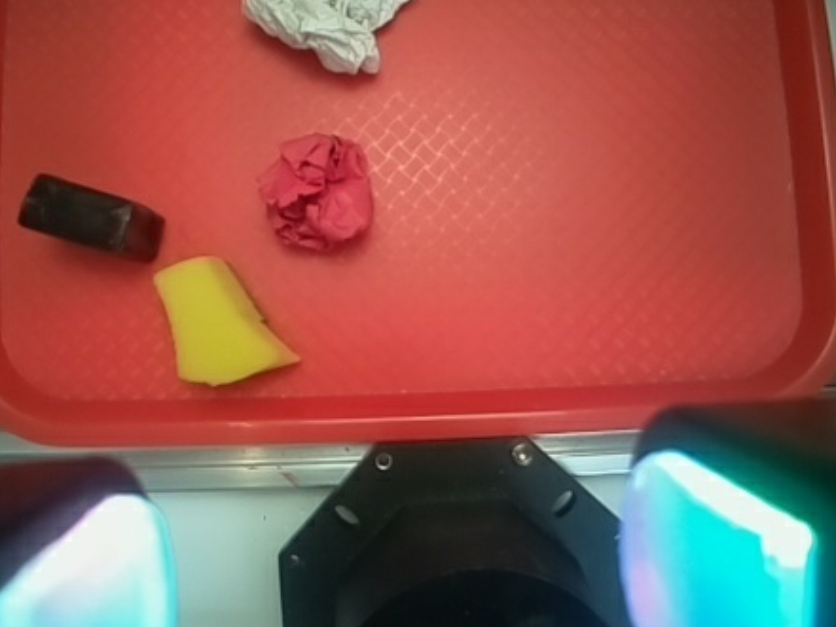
Planning a pinch grasp on the box: how wide is it? 22 mm
Measure longest side of the box. 55 mm
the counter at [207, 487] vs the box, which is further away the counter
